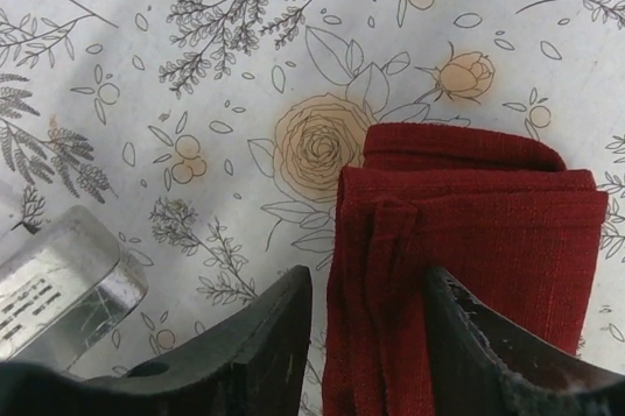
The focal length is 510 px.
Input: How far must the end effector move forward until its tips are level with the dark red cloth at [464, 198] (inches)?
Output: About 0.7 inches along the axis.
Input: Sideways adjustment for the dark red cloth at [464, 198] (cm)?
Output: 2.9 centimeters right, roughly.
